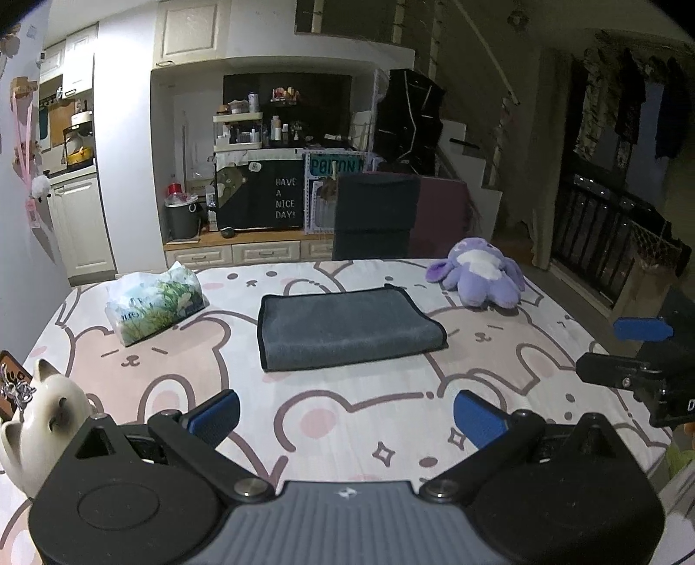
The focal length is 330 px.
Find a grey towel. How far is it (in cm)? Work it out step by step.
Pixel: (348, 330)
Endpoints: (256, 335), (432, 319)
Apparent size = sqrt((432 - 256)^2 + (335 - 319)^2) = 177 px
Real size: about 30.4 cm
Distance = focal length * real size / apparent size = 330 * 30.4 / 177 = 56.7 cm
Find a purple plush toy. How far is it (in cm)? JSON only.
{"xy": [478, 278], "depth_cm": 63.5}
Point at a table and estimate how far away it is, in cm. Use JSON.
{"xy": [348, 417], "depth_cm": 40.9}
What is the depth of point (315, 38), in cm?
141.4
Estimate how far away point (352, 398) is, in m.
0.436
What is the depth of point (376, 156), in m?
1.955
